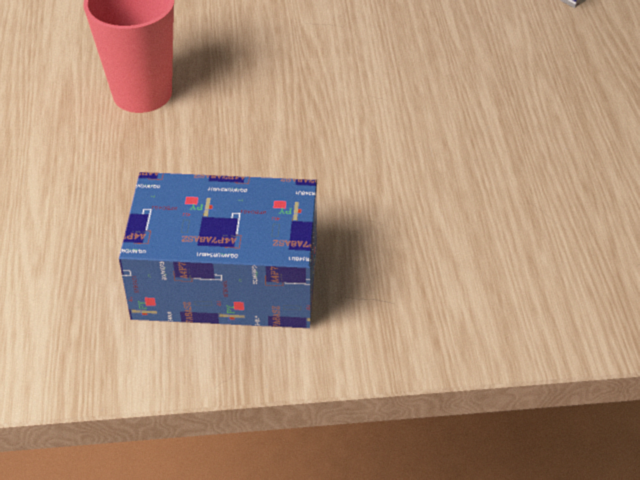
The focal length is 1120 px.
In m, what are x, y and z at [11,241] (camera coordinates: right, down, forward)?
(-0.212, 0.001, 0.769)

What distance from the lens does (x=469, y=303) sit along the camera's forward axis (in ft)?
2.407

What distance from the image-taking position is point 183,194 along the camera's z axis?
71.4 centimetres

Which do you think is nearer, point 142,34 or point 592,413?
point 142,34

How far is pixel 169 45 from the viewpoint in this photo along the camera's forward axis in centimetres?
82.8

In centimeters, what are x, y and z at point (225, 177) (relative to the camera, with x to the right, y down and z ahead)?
(-6.1, -4.0, 72.5)

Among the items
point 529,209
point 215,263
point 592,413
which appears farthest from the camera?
point 592,413

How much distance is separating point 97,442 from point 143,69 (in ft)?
0.928

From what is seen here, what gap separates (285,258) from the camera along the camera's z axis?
678mm

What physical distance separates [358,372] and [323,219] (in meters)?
0.133

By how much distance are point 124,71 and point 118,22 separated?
50 mm

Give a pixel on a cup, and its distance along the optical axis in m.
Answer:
(134,50), 0.806 m

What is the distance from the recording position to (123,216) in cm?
78.5

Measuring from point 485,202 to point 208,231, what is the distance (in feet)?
0.703

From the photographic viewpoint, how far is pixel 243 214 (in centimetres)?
70.3

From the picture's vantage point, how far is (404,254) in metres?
0.762

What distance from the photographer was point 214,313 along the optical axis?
71.2 centimetres
